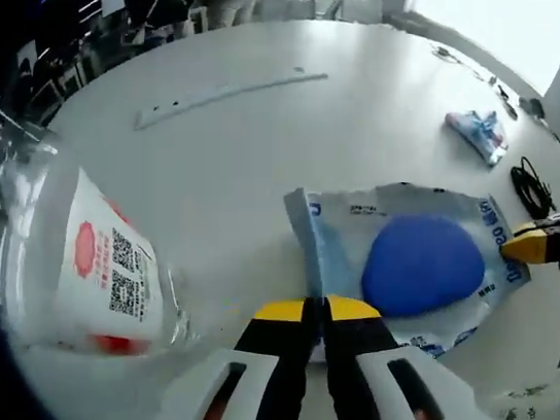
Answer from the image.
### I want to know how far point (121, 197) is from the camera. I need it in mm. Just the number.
177

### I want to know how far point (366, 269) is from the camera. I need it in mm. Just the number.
129

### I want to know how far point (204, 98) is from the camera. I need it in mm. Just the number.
260

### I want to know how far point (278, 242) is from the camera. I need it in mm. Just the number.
150

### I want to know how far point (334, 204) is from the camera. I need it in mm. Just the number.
150

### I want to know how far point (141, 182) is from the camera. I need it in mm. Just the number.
185

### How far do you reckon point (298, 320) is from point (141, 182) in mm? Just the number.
191

